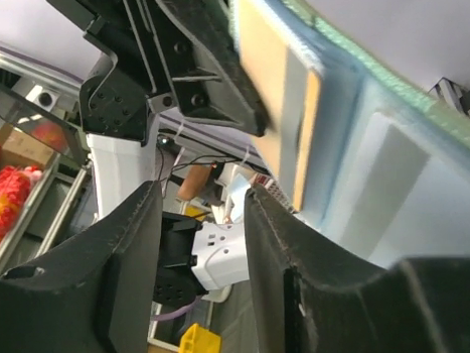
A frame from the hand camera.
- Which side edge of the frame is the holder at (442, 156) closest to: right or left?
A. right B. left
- A.
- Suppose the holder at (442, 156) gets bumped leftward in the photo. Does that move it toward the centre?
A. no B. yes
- B.
